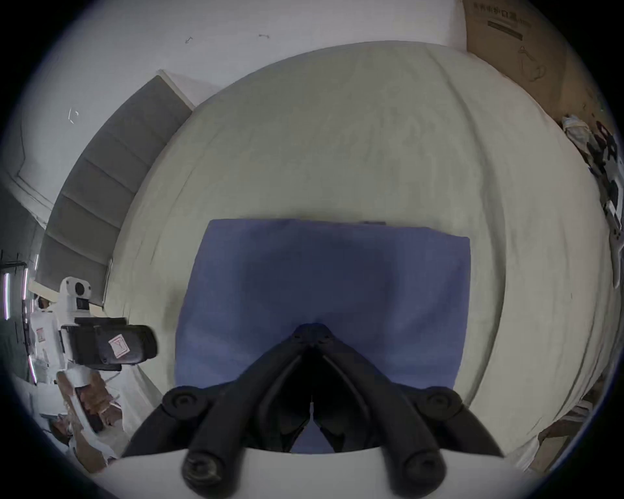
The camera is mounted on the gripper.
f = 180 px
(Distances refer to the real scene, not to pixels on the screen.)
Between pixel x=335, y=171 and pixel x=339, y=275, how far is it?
around 0.115 m
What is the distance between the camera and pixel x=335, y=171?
around 0.180 m
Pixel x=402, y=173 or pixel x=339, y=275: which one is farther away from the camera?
pixel x=402, y=173
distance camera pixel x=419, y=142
around 0.160 m
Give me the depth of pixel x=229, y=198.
around 0.222 m
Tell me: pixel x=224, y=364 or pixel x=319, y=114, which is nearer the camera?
pixel x=224, y=364
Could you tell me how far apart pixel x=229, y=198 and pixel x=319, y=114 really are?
around 0.182 m
